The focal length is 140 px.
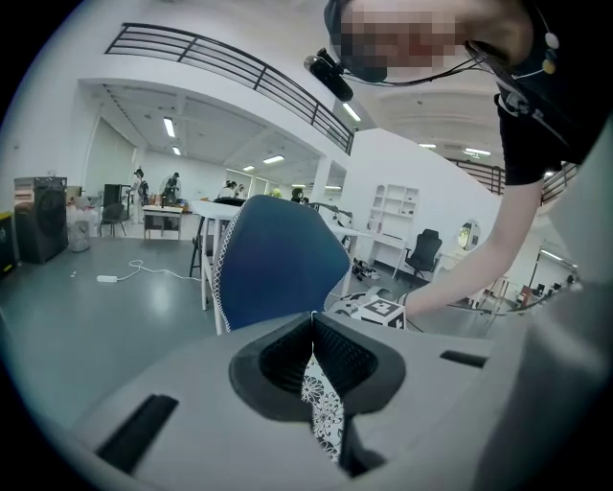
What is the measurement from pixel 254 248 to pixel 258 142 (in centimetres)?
450.2

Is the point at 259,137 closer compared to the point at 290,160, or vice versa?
the point at 259,137

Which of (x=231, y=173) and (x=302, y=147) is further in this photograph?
(x=231, y=173)

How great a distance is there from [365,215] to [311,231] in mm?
3516

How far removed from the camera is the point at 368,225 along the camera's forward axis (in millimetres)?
3437

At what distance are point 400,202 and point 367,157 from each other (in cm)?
165.7

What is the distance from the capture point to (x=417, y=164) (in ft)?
8.868

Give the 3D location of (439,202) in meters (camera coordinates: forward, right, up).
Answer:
(2.453, 2.851, 0.887)

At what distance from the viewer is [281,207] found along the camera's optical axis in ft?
1.340

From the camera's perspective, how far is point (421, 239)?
103.94 inches

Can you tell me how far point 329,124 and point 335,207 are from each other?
262.7 centimetres

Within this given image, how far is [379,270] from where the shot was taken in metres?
2.956

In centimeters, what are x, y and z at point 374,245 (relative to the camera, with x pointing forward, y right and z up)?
(307.3, 149.3, -3.7)

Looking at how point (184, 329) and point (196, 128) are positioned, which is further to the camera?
point (196, 128)

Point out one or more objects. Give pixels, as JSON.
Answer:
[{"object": "desk", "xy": [224, 209]}]

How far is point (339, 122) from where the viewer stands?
3.479 metres

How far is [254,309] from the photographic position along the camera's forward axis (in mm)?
339

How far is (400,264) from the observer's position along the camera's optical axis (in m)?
3.022
